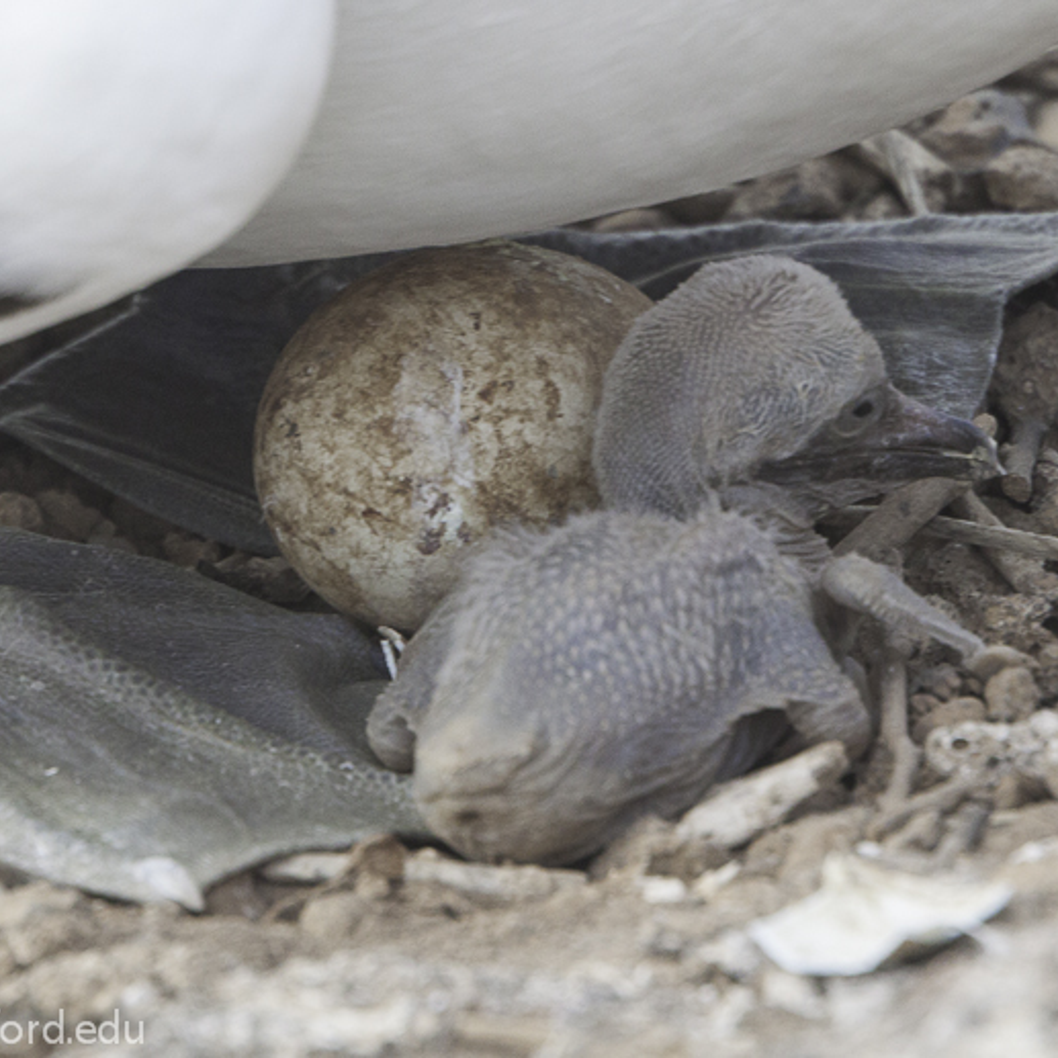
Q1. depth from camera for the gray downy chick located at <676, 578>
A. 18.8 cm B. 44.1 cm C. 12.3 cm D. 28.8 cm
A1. D.

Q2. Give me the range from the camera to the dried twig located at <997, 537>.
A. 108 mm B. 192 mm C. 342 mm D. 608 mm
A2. C.

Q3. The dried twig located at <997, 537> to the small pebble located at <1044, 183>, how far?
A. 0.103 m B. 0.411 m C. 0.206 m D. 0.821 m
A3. A.

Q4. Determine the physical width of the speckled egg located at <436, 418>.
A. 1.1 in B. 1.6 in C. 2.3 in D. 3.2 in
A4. B.

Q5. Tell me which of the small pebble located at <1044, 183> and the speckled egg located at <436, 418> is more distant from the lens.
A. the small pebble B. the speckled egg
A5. A.

